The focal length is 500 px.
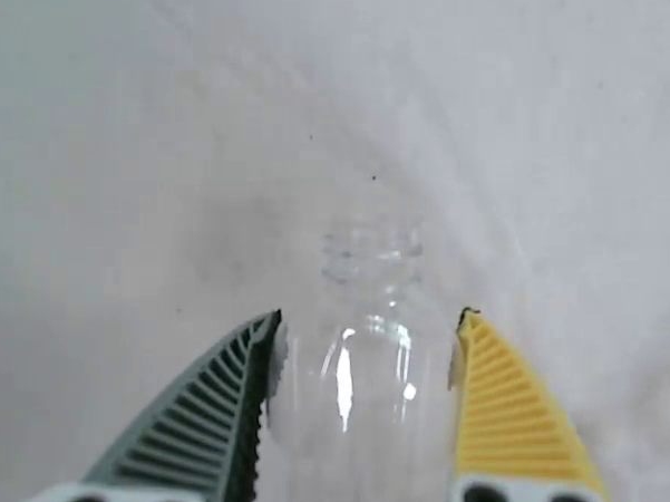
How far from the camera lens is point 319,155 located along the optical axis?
0.437ft

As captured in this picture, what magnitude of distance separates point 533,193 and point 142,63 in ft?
0.36

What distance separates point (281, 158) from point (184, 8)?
4.5cm

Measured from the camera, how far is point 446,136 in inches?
5.28

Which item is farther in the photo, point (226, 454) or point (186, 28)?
point (186, 28)

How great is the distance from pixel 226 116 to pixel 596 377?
12.5 centimetres

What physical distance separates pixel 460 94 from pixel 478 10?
22mm

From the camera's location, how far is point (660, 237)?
0.457 ft

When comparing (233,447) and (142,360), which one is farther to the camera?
(142,360)

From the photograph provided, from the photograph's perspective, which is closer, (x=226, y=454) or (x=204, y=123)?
(x=226, y=454)

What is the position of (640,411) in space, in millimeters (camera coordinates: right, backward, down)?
(87, -144, 46)

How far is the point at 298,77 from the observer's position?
0.430ft

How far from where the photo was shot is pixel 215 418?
0.10 meters

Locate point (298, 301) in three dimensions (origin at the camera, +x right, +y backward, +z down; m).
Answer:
(-0.010, -0.137, 0.014)

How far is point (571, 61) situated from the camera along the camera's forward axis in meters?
0.13

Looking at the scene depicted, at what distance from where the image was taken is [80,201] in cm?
13.2

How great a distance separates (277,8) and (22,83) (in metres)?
0.07

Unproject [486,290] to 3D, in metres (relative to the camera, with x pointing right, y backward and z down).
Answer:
(0.042, -0.139, 0.011)

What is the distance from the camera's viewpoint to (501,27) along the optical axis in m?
0.13

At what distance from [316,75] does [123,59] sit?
4.9 cm

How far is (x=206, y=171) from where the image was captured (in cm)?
13.3
